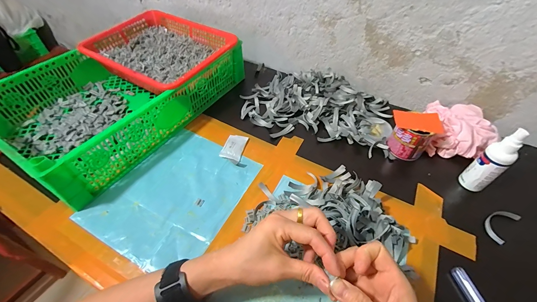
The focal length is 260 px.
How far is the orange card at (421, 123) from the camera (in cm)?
45.9
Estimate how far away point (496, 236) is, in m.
0.398
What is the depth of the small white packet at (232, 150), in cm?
50.6
